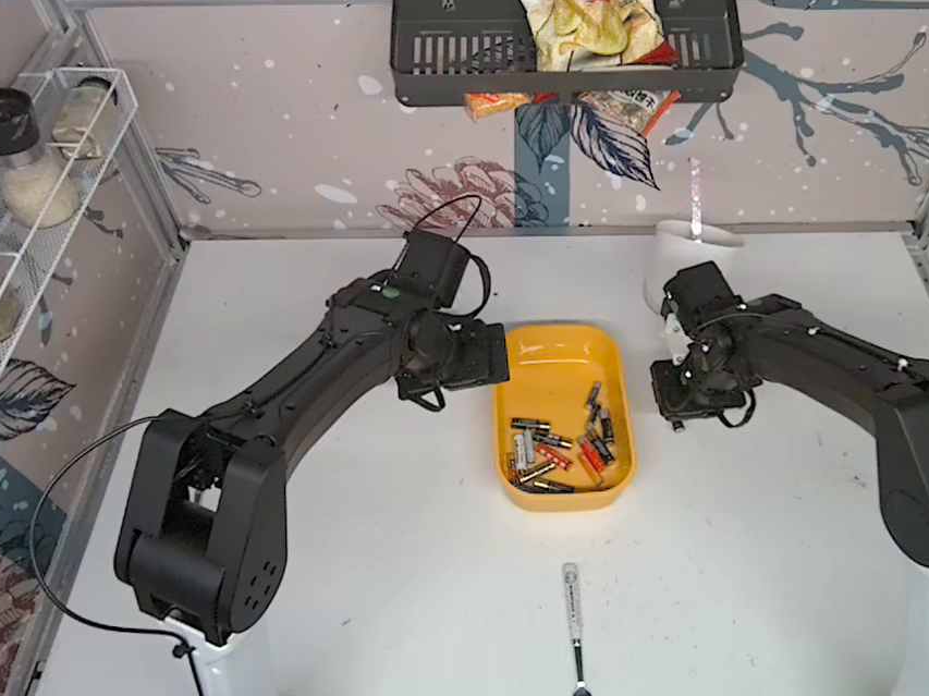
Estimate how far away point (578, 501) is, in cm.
93.5
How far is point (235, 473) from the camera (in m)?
0.489
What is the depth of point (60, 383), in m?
0.995
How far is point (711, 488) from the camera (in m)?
0.957
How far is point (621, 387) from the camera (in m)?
0.972
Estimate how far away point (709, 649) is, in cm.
84.2
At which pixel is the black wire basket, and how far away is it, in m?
(444, 51), 1.084 m
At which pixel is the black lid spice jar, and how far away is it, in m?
(38, 190), 0.782 m
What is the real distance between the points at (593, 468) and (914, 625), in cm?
41.1
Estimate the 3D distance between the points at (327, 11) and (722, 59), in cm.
50.2
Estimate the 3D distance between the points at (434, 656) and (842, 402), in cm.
49.7
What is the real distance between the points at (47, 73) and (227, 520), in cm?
67.6
